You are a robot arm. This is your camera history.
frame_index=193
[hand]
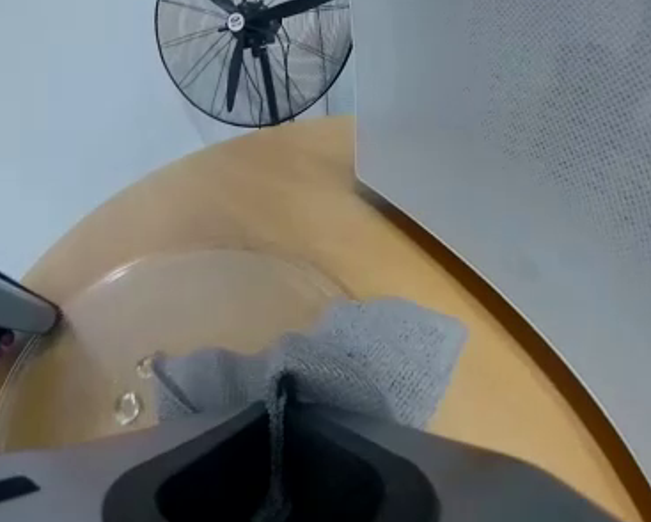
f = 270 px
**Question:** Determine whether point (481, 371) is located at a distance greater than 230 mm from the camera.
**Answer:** no

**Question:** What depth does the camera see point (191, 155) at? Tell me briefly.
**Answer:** Approximately 458 mm.

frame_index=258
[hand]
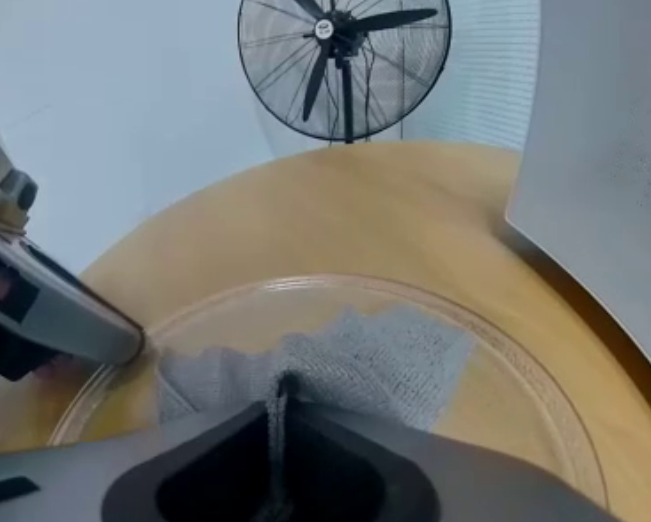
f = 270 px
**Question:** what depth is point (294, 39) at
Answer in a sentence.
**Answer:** It's about 814 mm away.

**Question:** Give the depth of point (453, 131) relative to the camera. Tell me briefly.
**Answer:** Close to 989 mm.

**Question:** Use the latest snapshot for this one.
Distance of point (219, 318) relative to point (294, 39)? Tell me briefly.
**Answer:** Looks like 1062 mm.

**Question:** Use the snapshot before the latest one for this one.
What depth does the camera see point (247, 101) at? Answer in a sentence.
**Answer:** The depth is 945 mm.

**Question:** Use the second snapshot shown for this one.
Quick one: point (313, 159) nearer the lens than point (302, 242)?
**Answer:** no

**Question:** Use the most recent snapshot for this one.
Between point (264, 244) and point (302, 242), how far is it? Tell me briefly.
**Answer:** Close to 34 mm.

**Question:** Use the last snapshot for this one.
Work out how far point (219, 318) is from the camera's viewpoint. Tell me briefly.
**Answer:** 158 mm.

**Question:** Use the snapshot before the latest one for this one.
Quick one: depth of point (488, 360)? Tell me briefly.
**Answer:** Somewhere near 135 mm.

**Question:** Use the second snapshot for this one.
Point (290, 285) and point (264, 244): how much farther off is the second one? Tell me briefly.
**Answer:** Roughly 59 mm farther from the camera.

